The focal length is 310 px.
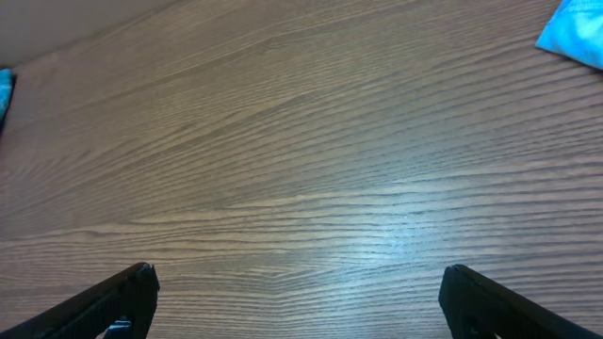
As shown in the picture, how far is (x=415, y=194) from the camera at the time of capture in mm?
270

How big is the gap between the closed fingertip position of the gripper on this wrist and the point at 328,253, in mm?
191

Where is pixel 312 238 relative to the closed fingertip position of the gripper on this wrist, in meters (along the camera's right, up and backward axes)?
(0.013, -0.032, -0.195)

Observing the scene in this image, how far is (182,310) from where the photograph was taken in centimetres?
31.2

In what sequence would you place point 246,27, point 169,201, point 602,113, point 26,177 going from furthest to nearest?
point 26,177
point 246,27
point 169,201
point 602,113

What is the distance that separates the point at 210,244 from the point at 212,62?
0.252 meters

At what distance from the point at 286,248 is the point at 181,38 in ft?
1.220

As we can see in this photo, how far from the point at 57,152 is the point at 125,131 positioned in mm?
143

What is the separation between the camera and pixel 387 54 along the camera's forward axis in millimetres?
330

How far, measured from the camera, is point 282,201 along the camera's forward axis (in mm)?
314

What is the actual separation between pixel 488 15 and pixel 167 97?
40.4 centimetres

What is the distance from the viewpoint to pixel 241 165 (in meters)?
0.348

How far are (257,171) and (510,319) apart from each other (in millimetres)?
288

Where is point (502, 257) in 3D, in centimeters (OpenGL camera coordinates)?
(15.6, -6.8, -23.1)

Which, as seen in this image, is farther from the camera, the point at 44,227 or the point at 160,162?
the point at 44,227

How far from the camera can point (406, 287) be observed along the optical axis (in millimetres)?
247

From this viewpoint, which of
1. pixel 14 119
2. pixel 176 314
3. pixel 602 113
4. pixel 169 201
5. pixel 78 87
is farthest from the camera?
pixel 14 119

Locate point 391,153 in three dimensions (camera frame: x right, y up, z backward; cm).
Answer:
(8.8, 1.4, -29.1)

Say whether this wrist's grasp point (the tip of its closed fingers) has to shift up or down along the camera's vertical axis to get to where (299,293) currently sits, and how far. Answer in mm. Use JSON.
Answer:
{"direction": "down", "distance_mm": 79}

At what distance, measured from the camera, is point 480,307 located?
0.075 m

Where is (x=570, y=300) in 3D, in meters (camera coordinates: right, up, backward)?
(0.188, -0.092, -0.210)

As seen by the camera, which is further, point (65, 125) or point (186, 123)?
point (65, 125)

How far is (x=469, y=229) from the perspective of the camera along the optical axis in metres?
0.246

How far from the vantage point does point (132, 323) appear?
8.2 cm

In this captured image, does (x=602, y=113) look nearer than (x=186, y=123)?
Yes

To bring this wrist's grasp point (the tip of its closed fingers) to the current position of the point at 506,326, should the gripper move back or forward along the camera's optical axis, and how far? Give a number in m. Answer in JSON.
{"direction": "back", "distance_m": 0.028}

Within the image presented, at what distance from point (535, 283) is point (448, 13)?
0.879 ft
